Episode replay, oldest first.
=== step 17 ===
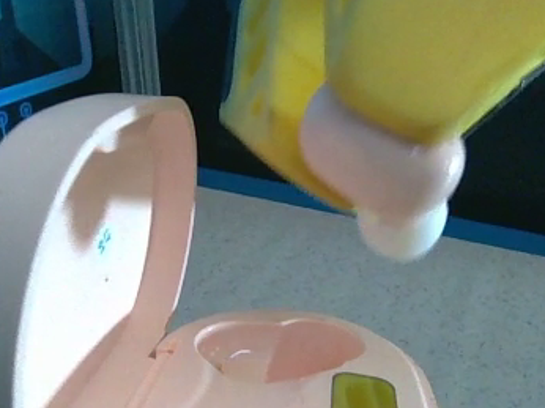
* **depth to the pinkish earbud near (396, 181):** 7cm
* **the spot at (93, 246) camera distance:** 8cm
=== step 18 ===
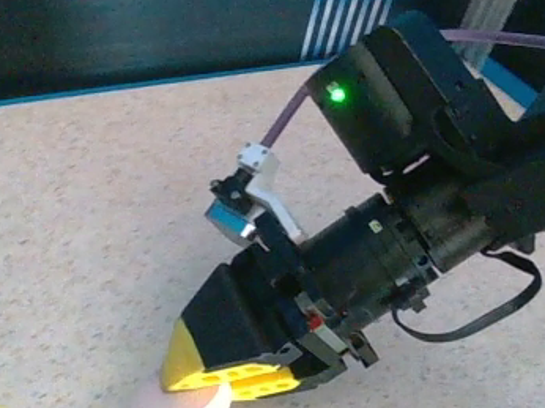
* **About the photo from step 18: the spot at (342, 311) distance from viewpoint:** 31cm
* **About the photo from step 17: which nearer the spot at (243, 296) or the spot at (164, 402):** the spot at (164, 402)
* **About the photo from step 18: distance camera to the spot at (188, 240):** 47cm
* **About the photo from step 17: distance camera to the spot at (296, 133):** 8cm
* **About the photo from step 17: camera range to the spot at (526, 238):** 70cm
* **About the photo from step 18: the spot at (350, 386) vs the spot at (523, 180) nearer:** the spot at (523, 180)
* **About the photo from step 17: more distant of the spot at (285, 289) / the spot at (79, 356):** the spot at (285, 289)
